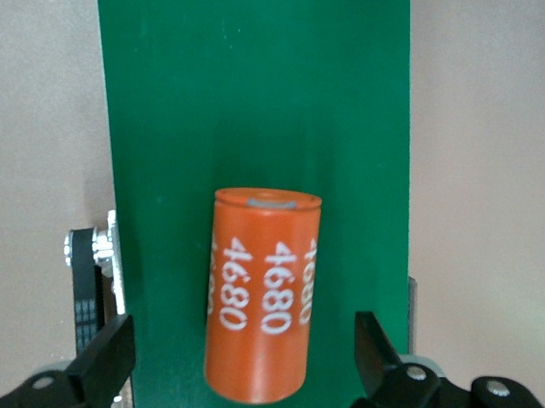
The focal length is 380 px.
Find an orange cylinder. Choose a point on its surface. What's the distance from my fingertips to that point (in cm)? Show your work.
Where the fingertips would meet: at (246, 321), depth: about 16.4 cm
Orange cylinder: at (262, 297), depth: about 14.4 cm
Ahead = object depth - fingertip depth = 14.4 - 16.4 = -2.0 cm
Right of the fingertips: about 0.7 cm
Down from the fingertips: about -1.7 cm
Distance = sqrt(ahead^2 + right^2 + down^2) = sqrt((-2.0)^2 + 0.7^2 + (-1.7)^2) = 2.7 cm
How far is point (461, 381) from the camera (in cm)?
32.7
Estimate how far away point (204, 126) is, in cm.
16.8
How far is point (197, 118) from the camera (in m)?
0.167
